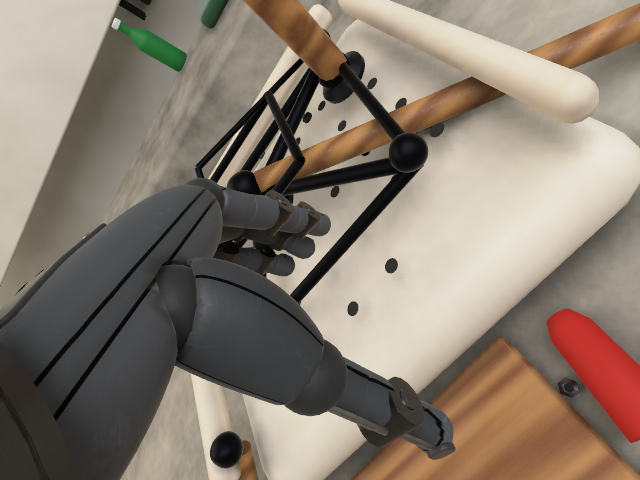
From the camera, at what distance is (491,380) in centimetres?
48.7

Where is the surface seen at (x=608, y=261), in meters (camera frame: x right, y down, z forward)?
(0.333, 0.025, 0.447)

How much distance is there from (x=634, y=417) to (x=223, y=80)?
114.9cm

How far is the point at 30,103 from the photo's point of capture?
131.3cm

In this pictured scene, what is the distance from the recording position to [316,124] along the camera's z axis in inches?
30.19

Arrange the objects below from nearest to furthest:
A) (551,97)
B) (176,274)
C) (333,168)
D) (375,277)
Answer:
1. (176,274)
2. (551,97)
3. (375,277)
4. (333,168)

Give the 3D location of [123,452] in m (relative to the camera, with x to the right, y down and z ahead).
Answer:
(-0.031, 0.033, 0.061)

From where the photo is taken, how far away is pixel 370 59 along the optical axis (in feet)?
2.28

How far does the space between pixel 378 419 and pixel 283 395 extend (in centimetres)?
3.1

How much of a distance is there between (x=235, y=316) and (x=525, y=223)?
42.2 centimetres

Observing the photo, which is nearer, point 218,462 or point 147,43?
point 218,462

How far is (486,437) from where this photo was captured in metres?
0.47

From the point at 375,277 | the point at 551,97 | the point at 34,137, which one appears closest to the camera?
the point at 551,97

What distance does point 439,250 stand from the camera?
1.596ft

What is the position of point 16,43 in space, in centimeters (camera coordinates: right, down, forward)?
(-94.3, -61.1, 120.2)

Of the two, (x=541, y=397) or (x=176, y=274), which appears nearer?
(x=176, y=274)

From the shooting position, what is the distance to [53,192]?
1.84 meters

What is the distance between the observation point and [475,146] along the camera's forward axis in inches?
19.26

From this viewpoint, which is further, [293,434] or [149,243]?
[293,434]

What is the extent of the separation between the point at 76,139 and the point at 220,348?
2.04 m

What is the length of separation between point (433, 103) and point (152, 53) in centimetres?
114.6

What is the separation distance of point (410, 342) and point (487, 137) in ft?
0.90

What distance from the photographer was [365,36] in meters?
0.73
